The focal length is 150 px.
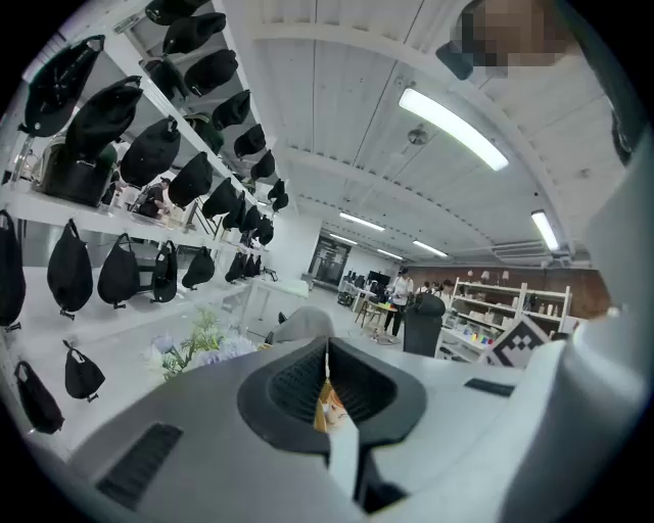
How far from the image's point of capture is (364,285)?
15.730 ft

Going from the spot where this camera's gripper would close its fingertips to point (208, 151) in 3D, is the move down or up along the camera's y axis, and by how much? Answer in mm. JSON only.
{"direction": "up", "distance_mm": 580}

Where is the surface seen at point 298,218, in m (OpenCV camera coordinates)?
(-0.940, -1.493, 5.131)

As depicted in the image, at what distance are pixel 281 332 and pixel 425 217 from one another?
3811mm

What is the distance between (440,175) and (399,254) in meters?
3.12

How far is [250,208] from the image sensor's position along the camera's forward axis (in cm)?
119.4

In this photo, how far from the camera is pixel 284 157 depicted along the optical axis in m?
2.53

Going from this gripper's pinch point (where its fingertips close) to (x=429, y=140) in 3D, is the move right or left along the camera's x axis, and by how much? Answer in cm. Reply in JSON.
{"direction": "right", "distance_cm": 128.2}

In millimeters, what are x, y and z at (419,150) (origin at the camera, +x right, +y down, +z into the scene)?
(1269, -1518, 1654)

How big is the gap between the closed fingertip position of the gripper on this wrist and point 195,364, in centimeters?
21.4

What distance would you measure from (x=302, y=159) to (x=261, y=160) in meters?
1.82

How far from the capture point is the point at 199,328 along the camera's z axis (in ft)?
0.68

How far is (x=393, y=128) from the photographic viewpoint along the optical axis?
4.845 ft

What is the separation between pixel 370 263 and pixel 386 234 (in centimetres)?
107.1

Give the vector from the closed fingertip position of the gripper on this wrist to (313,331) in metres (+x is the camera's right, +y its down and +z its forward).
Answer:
(-0.106, 0.466, 0.976)

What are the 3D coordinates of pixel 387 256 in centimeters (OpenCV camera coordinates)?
(205.0, -15.8, 495.8)

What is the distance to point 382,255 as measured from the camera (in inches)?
195.69

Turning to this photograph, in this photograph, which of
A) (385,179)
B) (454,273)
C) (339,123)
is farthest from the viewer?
(454,273)

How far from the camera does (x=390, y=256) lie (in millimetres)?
4969

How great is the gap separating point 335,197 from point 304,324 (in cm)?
365.4

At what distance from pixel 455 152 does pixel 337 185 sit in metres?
2.41

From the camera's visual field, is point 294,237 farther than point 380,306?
Yes

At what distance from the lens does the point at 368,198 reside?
346.7cm

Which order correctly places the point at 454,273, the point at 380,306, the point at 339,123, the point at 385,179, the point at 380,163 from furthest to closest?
the point at 454,273 → the point at 380,306 → the point at 385,179 → the point at 380,163 → the point at 339,123

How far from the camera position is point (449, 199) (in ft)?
7.69

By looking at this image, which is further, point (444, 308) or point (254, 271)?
point (254, 271)

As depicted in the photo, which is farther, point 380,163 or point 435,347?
point 380,163
